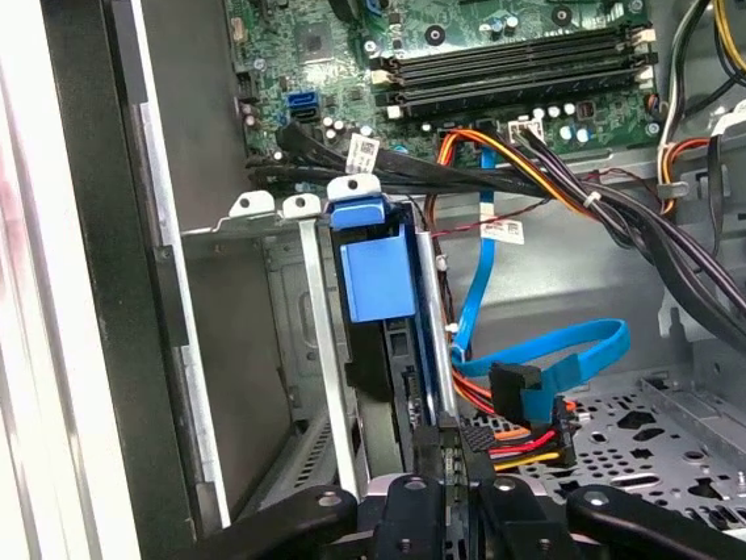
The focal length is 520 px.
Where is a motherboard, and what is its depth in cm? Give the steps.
Position in the image: (398, 37)
Edges: (231, 43), (650, 43)
Size in pixels = 650 - 231 = 419 px
True size ≈ 24.2 cm
Distance = focal length * true size / size in pixels = 520 * 24.2 / 419 = 30.0 cm
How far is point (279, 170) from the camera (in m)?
0.262
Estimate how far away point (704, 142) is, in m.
0.270
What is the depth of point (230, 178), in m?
0.270
